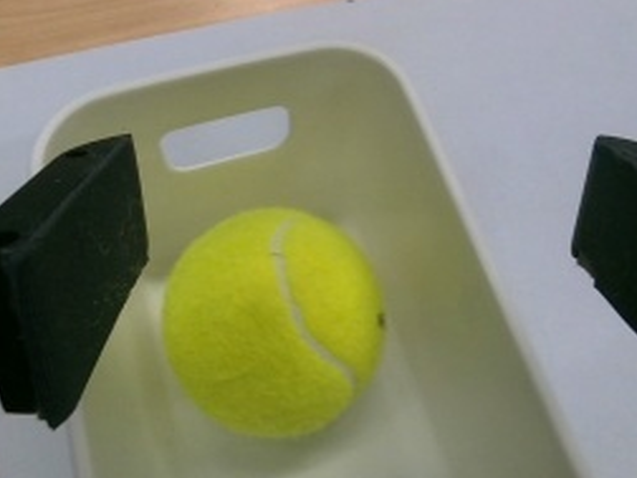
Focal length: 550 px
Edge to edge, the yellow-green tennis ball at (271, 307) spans 68 mm.
